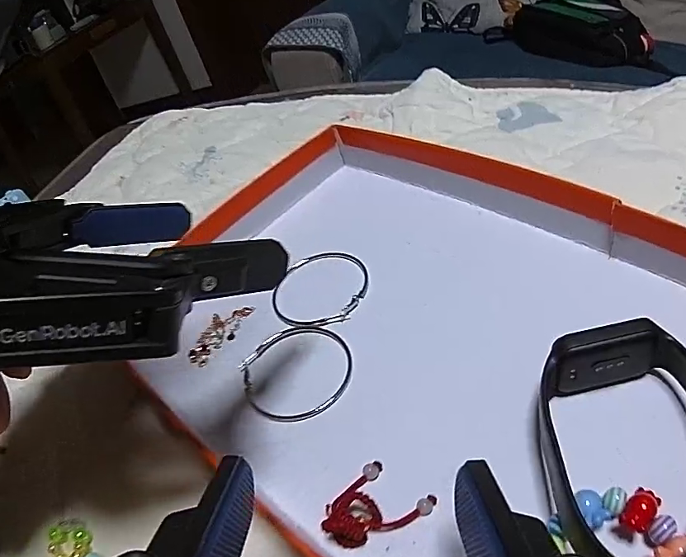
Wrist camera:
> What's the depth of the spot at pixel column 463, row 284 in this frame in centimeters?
22.9 centimeters.
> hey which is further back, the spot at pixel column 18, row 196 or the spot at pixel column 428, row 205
The spot at pixel column 18, row 196.
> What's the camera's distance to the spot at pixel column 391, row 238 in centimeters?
26.7 centimeters.
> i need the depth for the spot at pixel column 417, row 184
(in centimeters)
29.2 centimeters.
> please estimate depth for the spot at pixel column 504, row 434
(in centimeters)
17.1 centimeters.
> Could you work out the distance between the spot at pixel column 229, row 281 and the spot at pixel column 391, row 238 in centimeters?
12.1 centimeters.
